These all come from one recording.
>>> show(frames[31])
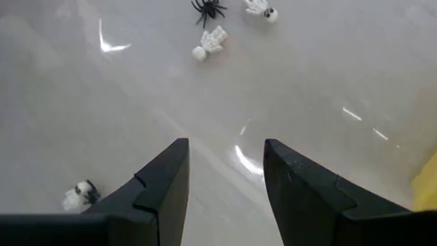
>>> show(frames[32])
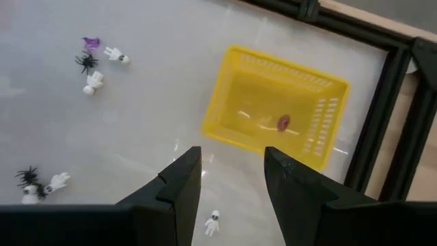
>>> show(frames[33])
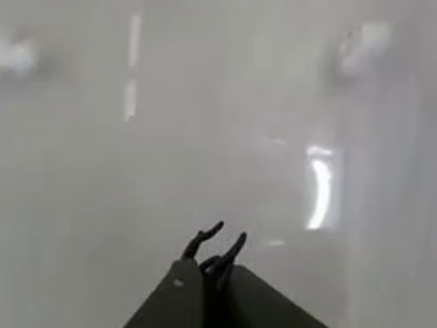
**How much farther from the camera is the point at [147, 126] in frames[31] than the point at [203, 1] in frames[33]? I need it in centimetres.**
4.4 cm

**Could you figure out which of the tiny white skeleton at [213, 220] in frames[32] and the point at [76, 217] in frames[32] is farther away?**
the tiny white skeleton at [213, 220] in frames[32]

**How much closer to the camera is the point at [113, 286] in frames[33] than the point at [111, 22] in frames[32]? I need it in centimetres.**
10.4 cm

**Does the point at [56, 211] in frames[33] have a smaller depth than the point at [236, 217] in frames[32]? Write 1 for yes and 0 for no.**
1

